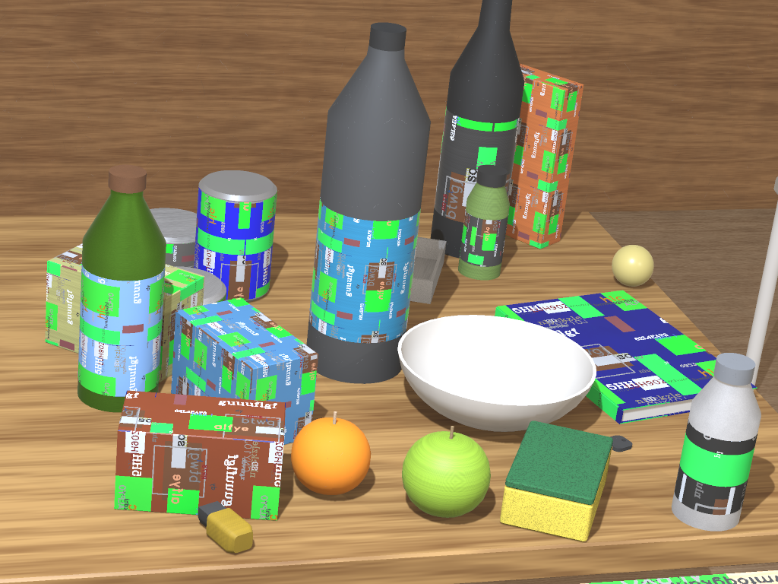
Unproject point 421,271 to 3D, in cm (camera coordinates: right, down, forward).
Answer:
(3.3, -2.1, 180.3)

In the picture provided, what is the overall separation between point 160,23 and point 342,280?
2.38m

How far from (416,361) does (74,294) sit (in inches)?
11.96

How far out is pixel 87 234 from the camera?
1437mm

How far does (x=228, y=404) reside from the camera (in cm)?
136.5

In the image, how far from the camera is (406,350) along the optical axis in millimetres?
1548

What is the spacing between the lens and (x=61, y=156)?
3.86 metres

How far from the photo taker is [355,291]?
1.53 metres

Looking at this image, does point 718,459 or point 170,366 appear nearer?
point 718,459

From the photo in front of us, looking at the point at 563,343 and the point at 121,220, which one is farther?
the point at 563,343

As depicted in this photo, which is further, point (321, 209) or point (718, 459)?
point (321, 209)

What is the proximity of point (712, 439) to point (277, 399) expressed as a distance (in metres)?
0.34

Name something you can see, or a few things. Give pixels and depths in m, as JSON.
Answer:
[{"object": "plug", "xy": [226, 527], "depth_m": 1.297}, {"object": "sponge", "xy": [556, 480], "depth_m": 1.367}]

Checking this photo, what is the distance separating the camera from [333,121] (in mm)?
1493

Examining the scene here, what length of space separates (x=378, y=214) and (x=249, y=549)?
0.33 m

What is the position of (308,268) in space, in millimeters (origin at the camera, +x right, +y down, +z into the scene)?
(-81, -23, 1786)

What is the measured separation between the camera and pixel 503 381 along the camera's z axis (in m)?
1.59

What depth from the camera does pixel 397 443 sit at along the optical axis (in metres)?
1.48
